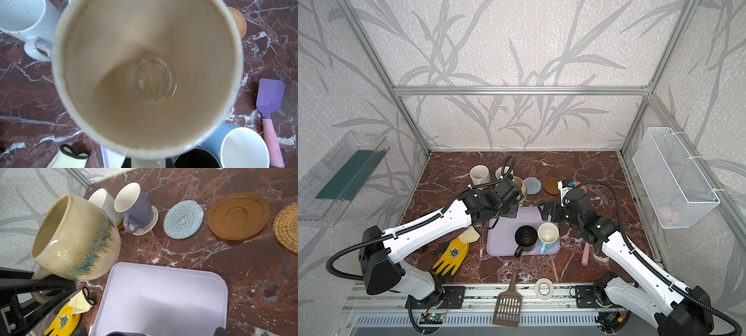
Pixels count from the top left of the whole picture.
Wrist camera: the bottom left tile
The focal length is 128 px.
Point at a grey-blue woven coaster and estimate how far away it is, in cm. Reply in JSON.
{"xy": [183, 219], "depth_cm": 33.5}
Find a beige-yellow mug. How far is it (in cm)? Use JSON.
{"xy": [76, 237], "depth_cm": 13.4}
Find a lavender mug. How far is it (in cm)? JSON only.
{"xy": [134, 207], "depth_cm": 32.7}
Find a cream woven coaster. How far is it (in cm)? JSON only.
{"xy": [149, 227], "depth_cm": 38.5}
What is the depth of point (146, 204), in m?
0.348
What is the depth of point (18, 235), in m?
0.555
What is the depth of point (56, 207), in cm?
18.0
